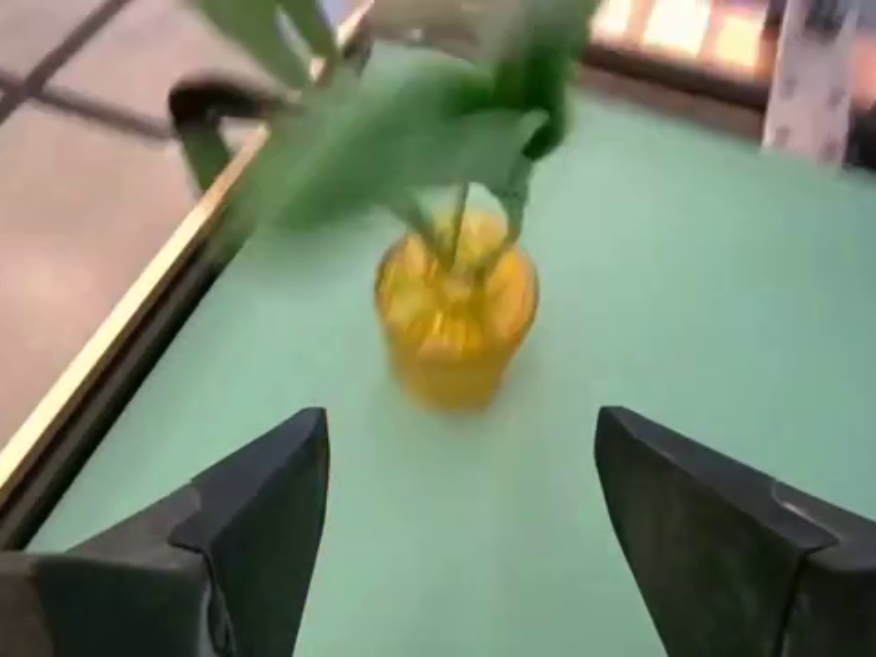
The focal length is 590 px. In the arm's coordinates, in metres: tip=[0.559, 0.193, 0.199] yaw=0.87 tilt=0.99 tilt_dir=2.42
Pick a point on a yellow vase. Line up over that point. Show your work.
Yellow vase: pixel (458, 316)
Spot straight below the gripper: (423, 626)
Gap right in the picture ≈ 0.012 m
Gap up in the picture ≈ 0.098 m
Picture right, in the arm's axes = (cos(yaw), sin(yaw)) = (cos(0.87), sin(0.87)) = (0.645, 0.764)
Picture up, in the arm's axes = (-sin(yaw), cos(yaw)) = (-0.764, 0.645)
Move = gap right × picture right + gap up × picture up = 0.012 × (0.645, 0.764) + 0.098 × (-0.764, 0.645) = (-0.067, 0.072) m
New position = tip + move = (0.559, 0.193) + (-0.067, 0.072) = (0.492, 0.265) m
Length of the move = √((-0.067)² + 0.072²) = 0.098 m
Lined up already (within 0.02 m)? 0.098 ≥ 0.02, so no
